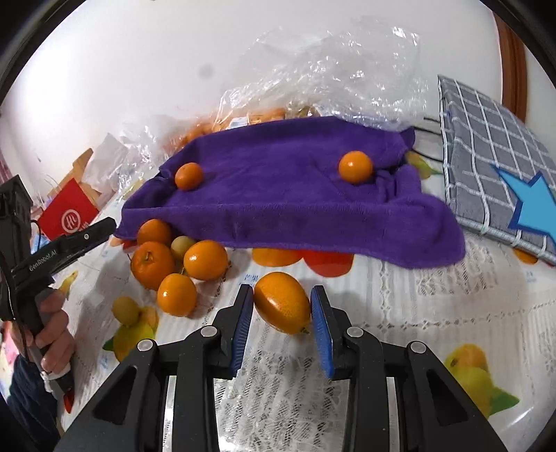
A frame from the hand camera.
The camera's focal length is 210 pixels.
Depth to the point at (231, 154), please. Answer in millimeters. Roughly 324mm from the viewpoint.
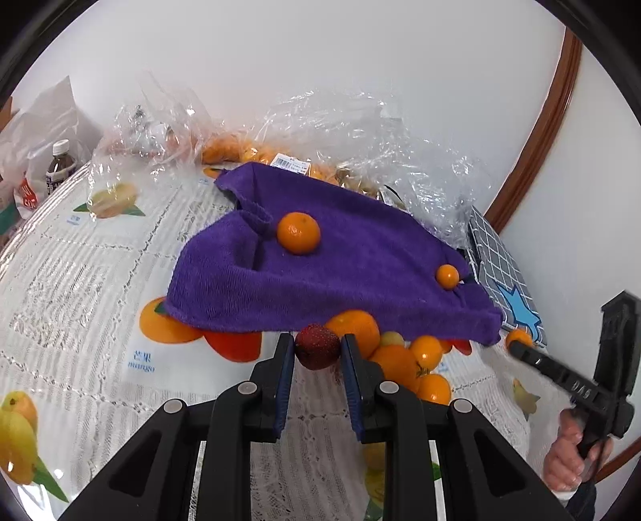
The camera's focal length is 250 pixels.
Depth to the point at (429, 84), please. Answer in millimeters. Roughly 367mm from the viewpoint.
